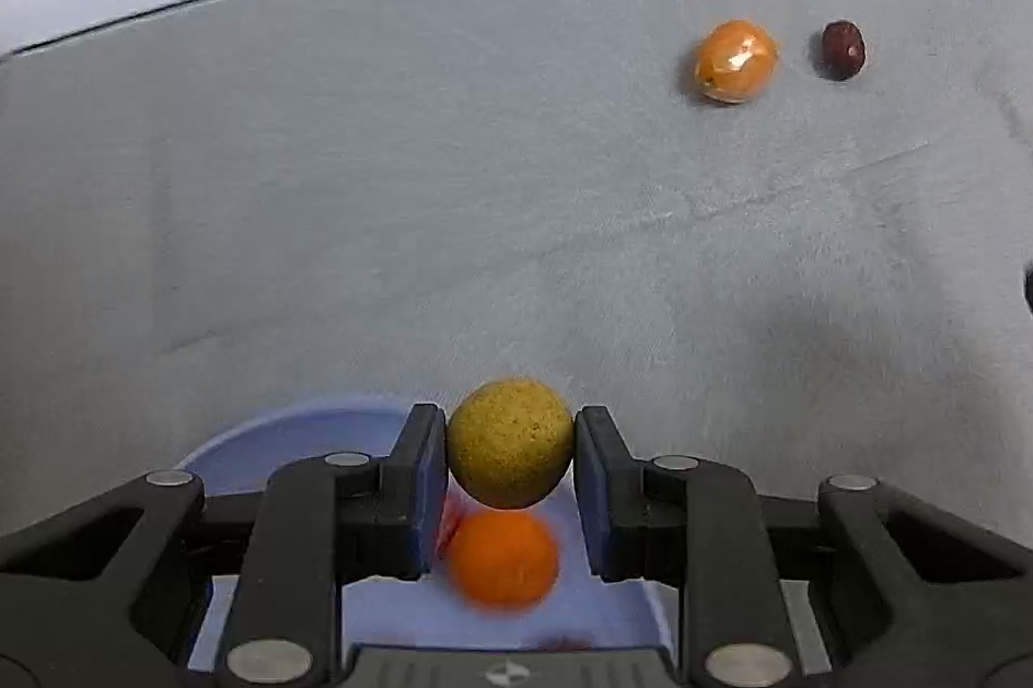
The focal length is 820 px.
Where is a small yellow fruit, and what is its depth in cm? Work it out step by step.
Position in the image: (511, 432)
Edges: (510, 379), (510, 509)
Size in the image = 509 − 379 = 130 px
Real size ≈ 2.3 cm
Depth = focal length × real size / size in the image = 820 × 2.3 / 130 = 14.5 cm
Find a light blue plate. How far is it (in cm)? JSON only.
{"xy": [383, 609], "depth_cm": 25.2}
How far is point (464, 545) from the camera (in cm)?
24.4
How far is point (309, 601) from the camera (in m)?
0.07
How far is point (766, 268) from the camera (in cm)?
32.2
